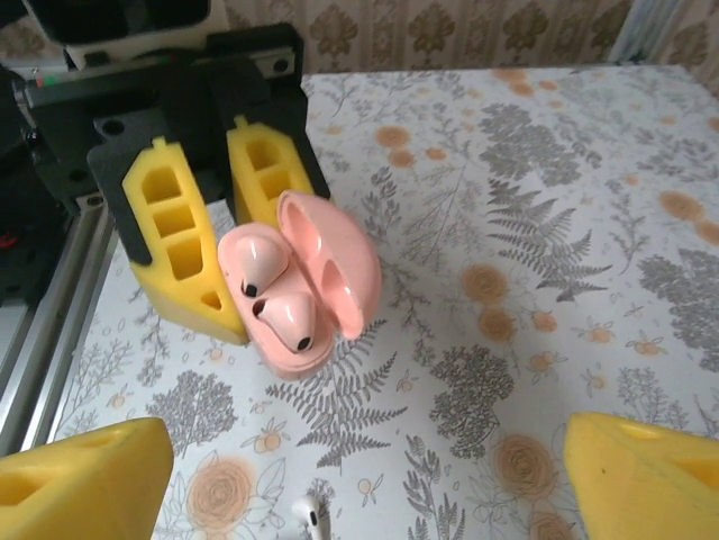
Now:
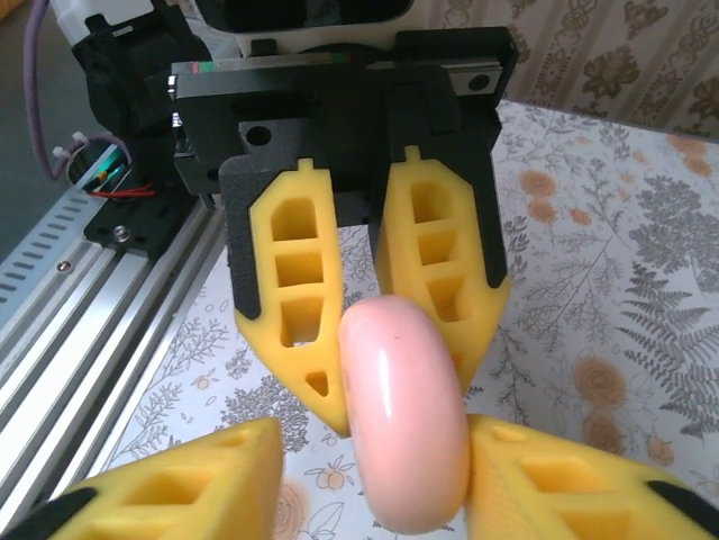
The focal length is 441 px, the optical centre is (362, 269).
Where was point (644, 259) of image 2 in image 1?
[496, 174]
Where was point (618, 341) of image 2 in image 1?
[491, 245]
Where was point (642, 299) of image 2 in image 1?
[502, 206]
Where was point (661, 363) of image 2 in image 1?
[529, 253]
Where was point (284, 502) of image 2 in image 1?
[228, 477]
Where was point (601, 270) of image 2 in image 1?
[463, 192]
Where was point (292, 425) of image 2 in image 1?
[218, 408]
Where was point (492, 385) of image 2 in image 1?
[394, 314]
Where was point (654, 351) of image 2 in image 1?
[522, 244]
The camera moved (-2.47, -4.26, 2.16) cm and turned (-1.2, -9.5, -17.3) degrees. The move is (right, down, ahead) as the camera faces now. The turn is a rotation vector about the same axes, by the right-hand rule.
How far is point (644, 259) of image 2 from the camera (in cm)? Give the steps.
Same point in image 1: (496, 174)
Lens distortion: small
With the camera's turn undone = (496, 174) rotated by (1.2, 9.5, 17.3) degrees = (607, 216)
Parallax in y = 216 - 259 = -43 px
Pixels from centre = 216 - 269 = -53 px
Depth = (focal length · move down - pixels from centre · move ahead) / parallax = (441 · (-4.26) - (-53) · 2.16) / (-43) = (-1878.66 - (-114.48)) / (-43) = -1764.18 / (-43) = 41.0 cm
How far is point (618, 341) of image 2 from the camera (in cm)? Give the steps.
Same point in image 1: (491, 245)
Lens distortion: small
With the camera's turn undone = (491, 245) rotated by (1.2, 9.5, 17.3) degrees = (577, 288)
Parallax in y = 288 - 341 = -53 px
Pixels from centre = 288 - 269 = 19 px
Depth = (focal length · move down - pixels from centre · move ahead) / parallax = (441 · (-4.26) - 19 · 2.16) / (-53) = (-1878.66 - 41.04) / (-53) = -1919.7 / (-53) = 36.2 cm
